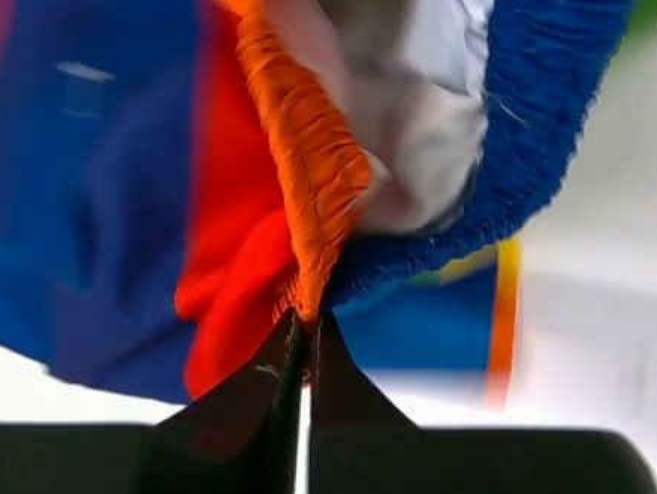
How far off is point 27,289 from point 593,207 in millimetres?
267

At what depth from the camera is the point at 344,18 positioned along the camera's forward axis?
23.5cm

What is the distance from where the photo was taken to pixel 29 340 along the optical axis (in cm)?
29.7

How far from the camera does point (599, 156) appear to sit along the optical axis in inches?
9.24

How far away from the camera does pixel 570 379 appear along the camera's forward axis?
0.794 feet

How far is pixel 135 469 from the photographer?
1.31 inches

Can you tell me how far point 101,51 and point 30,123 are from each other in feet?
0.166

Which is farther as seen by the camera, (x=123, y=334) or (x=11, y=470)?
(x=123, y=334)

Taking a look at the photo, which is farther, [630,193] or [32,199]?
[32,199]

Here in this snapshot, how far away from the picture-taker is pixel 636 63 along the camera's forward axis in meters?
0.229

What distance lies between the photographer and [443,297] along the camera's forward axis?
0.239 m

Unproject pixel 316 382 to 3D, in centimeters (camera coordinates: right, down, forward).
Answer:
(-0.2, 2.2, 9.6)

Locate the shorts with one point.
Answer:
(112, 162)

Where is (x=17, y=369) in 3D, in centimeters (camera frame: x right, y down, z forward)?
(-17.6, 6.9, 33.0)

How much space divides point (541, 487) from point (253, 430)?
5.0 centimetres

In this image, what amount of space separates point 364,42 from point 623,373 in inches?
6.66

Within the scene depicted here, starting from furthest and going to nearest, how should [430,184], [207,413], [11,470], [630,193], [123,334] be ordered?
1. [123,334]
2. [630,193]
3. [430,184]
4. [207,413]
5. [11,470]

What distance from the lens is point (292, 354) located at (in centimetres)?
11.2
